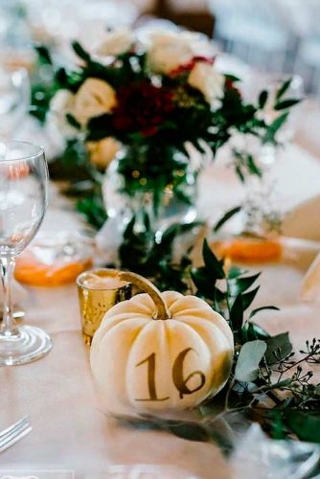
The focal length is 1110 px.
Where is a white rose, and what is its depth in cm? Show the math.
Pixel: (175, 49)
Edge pixels: (148, 56), (210, 42)
Span in pixels = sqrt((210 - 148)^2 + (56 - 42)^2) = 64 px
Physical span ≈ 8.4 cm
Distance = focal length * physical span / span in pixels = 1110 * 8.4 / 64 = 145.7 cm
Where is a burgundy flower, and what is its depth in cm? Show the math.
Pixel: (142, 108)
Edge pixels: (113, 120), (171, 96)
Span in pixels = sqrt((171 - 113)^2 + (120 - 96)^2) = 63 px
Physical span ≈ 8.1 cm
Distance = focal length * physical span / span in pixels = 1110 * 8.1 / 63 = 142.7 cm
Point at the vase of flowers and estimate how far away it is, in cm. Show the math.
Pixel: (153, 119)
Edge pixels: (52, 84), (274, 142)
Span in pixels = sqrt((274 - 52)^2 + (142 - 84)^2) = 229 px
Physical span ≈ 30.2 cm
Distance = focal length * physical span / span in pixels = 1110 * 30.2 / 229 = 146.4 cm
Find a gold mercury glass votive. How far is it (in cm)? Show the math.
Pixel: (99, 297)
Edge pixels: (84, 341), (111, 269)
Span in pixels = sqrt((111 - 84)^2 + (341 - 269)^2) = 77 px
Physical span ≈ 8.0 cm
Distance = focal length * physical span / span in pixels = 1110 * 8.0 / 77 = 115.3 cm
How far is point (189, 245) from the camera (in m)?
1.390
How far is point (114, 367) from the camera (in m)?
1.014
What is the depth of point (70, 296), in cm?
130.9
